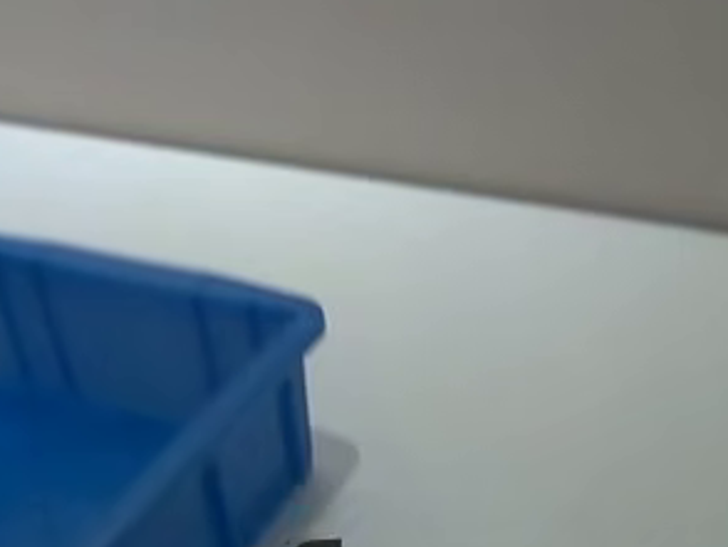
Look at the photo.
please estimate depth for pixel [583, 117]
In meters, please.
Roughly 0.547 meters.
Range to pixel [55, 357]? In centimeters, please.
I'd estimate 42.9 centimeters.
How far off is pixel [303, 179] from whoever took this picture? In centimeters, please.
It's roughly 62.3 centimeters from the lens.
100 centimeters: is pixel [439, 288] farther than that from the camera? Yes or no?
No
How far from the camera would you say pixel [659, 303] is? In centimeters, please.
I'd estimate 47.7 centimeters.
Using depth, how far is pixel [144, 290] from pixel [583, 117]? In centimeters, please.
My estimate is 27.7 centimeters.
